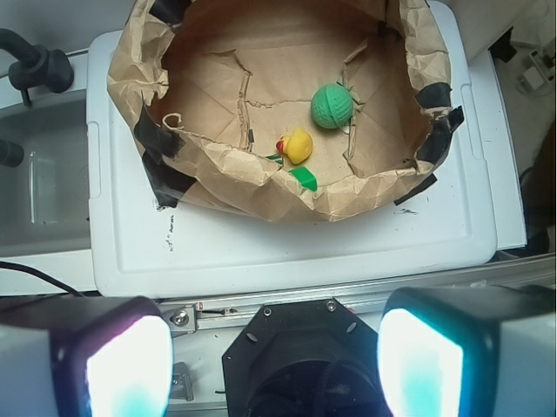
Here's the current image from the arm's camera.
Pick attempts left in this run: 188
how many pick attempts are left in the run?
There are 188 pick attempts left in this run.
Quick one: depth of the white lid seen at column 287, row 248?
About 28.7 centimetres.
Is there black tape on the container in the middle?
Yes, several pieces.
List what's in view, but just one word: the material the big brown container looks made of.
Paper
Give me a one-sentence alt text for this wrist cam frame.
A robot gripper faces an open brown paper bag with a few small toy-like items in it, resting on a white plastic surface beside a sink.
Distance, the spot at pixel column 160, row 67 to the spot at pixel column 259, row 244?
About 17.9 centimetres.
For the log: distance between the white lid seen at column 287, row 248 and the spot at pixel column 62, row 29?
About 35.3 centimetres.
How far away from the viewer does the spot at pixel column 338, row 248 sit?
About 28.6 centimetres.
